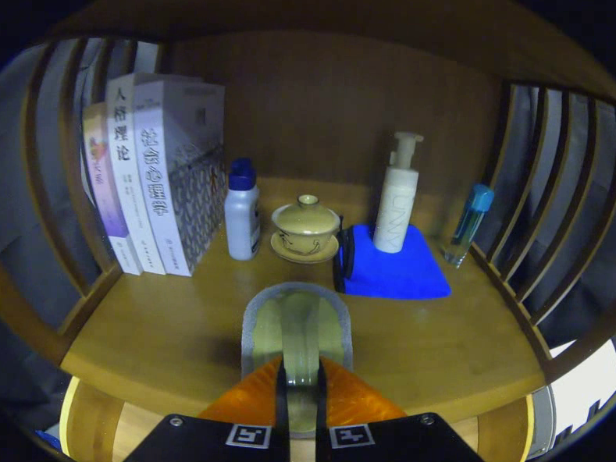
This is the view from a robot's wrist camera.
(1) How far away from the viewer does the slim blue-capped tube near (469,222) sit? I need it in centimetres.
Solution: 31.5
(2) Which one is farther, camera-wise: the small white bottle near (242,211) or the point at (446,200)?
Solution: point at (446,200)
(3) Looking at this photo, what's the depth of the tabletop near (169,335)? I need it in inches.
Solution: 7.7
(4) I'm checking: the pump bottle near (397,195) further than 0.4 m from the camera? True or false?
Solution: false
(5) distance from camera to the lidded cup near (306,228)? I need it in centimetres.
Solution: 28.5
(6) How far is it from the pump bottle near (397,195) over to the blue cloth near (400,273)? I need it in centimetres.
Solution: 11.1
